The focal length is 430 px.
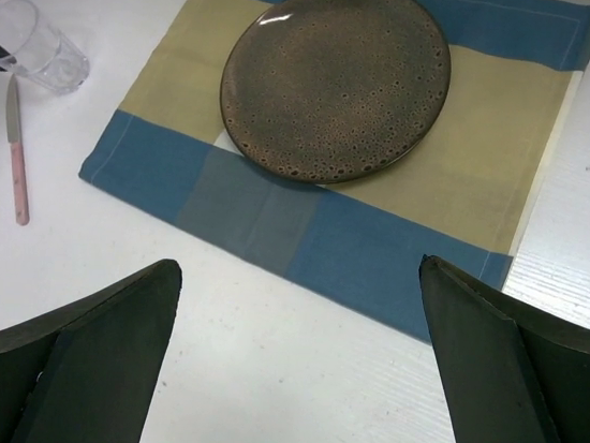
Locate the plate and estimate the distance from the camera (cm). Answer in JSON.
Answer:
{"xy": [336, 80], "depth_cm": 44.5}

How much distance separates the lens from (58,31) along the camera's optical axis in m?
0.521

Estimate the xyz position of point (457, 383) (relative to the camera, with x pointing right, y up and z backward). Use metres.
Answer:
(0.043, -0.043, -0.111)

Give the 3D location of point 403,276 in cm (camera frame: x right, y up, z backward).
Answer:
(9.7, -4.9, -37.6)

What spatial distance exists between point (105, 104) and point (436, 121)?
1.309 feet

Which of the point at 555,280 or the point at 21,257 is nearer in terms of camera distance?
the point at 555,280

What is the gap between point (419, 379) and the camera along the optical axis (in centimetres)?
35.2

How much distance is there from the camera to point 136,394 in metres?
0.116

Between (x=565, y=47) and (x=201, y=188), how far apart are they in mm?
394

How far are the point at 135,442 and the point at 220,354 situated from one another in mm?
298

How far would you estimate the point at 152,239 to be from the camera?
0.460m

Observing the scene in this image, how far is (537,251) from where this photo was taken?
13.93 inches

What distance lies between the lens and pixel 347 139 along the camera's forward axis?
0.423 meters

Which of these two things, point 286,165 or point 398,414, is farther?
point 286,165

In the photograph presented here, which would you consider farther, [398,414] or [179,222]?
[179,222]

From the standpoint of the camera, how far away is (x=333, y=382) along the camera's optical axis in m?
0.370

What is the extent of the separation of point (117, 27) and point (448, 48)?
433mm

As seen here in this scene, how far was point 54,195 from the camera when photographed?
51.5 centimetres
